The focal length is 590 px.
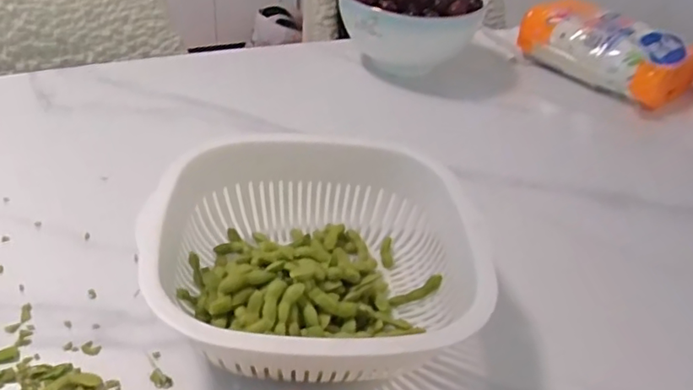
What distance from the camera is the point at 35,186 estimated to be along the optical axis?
22.72 inches

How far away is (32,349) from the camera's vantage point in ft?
1.37

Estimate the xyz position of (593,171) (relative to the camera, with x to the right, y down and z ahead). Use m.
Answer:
(0.336, -0.029, 0.835)

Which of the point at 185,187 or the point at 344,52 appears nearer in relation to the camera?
the point at 185,187

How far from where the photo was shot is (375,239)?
56.1 cm

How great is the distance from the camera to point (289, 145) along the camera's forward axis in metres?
0.52

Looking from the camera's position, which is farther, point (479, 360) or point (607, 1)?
point (607, 1)

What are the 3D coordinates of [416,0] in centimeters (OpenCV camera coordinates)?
(8.8, -24.7, 80.0)

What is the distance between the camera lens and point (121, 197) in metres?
0.57

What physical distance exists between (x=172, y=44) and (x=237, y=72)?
19.6 centimetres

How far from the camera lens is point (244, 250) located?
0.50 m

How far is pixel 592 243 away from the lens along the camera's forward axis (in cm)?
60.7

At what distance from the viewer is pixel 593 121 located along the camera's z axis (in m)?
0.87

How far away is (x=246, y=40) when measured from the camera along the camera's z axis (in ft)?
7.38

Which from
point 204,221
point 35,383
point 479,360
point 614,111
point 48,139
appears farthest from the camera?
point 614,111

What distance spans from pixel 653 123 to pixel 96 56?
0.82m

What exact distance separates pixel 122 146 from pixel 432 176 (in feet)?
1.15

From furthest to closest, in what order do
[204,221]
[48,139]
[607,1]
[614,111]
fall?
[607,1] → [614,111] → [48,139] → [204,221]

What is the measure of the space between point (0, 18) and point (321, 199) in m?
0.61

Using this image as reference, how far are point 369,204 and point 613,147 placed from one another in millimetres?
452

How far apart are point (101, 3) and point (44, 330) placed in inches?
25.63

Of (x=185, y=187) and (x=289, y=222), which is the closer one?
(x=185, y=187)

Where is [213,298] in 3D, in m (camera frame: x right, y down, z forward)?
(-0.097, 0.076, 0.421)
